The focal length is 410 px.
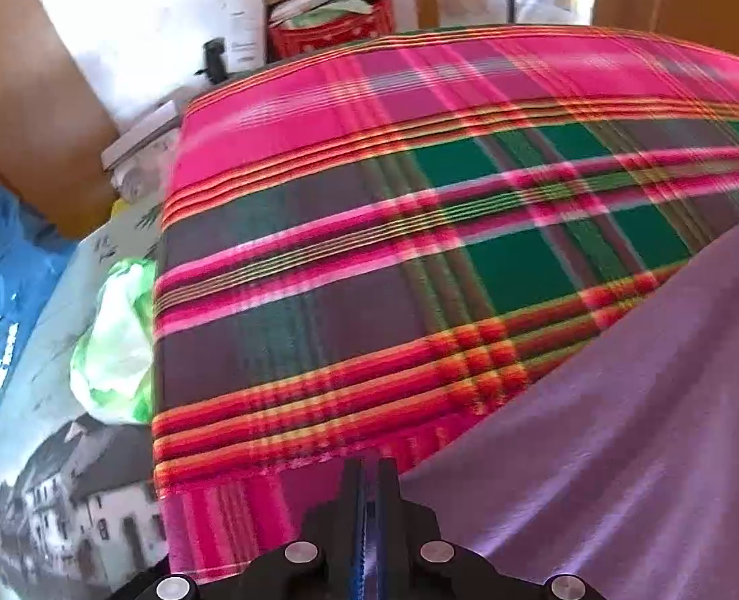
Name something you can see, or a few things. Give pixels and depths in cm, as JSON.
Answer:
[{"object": "purple garment", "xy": [679, 472], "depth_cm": 10.7}, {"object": "plaid bedspread", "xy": [410, 236], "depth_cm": 18.2}]

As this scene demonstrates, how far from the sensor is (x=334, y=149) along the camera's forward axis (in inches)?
8.92

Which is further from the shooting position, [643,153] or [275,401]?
[643,153]

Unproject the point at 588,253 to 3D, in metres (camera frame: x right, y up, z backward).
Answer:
(0.096, 0.023, -0.165)

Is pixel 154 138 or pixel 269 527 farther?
pixel 154 138

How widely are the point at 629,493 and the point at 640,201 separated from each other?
5.85 inches

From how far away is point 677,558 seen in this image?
0.09m

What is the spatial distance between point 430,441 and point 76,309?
42.1cm

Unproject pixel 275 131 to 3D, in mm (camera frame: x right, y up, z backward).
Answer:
(-60, 110, -248)

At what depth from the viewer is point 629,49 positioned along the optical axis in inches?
11.46

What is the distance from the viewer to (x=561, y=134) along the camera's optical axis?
214mm

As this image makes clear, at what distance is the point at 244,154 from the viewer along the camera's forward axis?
23.9 centimetres

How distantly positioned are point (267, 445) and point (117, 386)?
0.628 ft

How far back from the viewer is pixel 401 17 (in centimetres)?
100.1

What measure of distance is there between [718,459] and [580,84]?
0.26 meters

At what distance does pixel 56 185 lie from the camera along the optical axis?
705 millimetres

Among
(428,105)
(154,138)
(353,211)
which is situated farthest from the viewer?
(154,138)

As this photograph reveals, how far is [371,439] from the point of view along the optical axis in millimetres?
135
